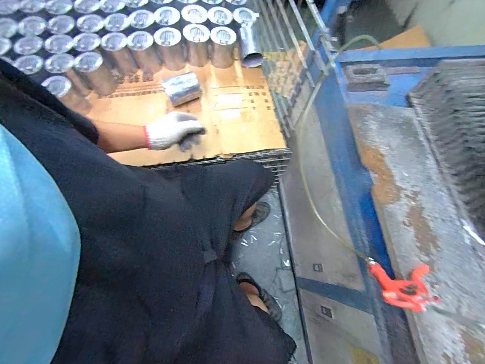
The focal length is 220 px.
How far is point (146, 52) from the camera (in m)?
0.778
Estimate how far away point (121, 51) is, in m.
0.782
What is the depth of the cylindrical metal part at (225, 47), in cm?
86.5
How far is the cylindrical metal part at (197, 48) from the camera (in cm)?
85.3
